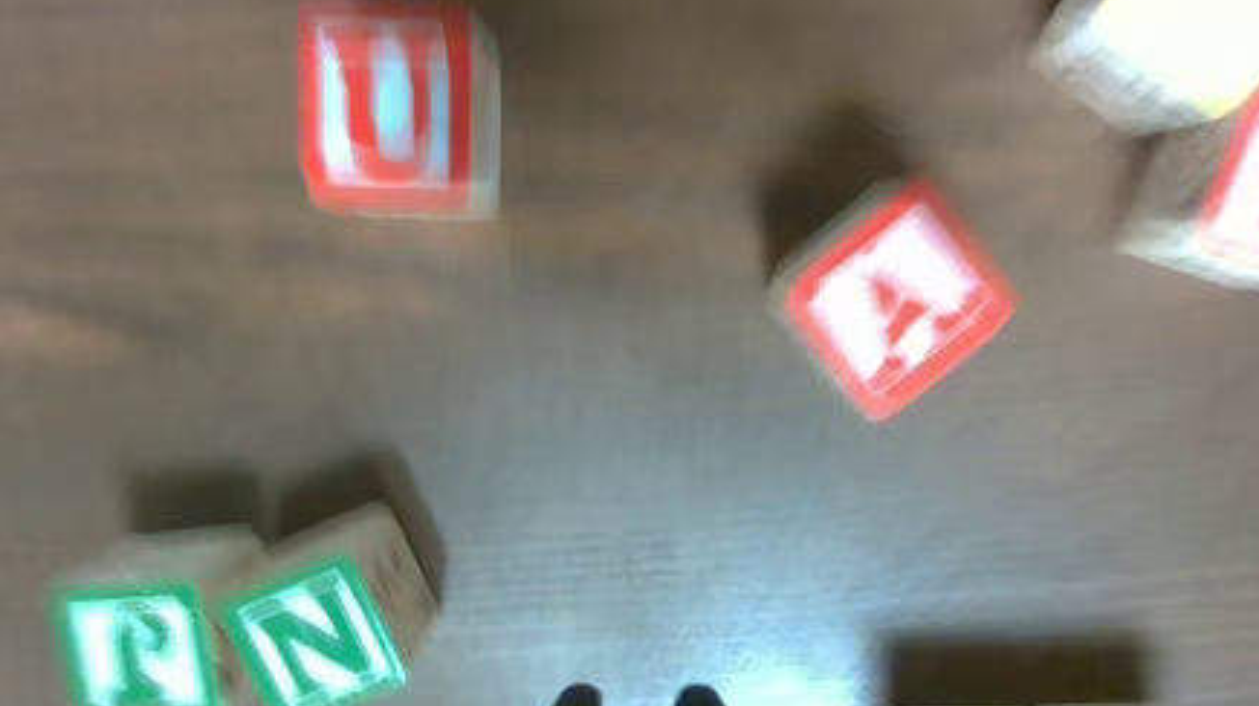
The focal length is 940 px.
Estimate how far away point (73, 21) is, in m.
0.193
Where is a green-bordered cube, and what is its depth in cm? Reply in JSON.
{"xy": [328, 620], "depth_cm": 18.2}
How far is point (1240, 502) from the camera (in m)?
0.202
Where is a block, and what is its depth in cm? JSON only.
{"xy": [889, 293], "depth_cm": 16.7}
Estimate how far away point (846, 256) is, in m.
0.166
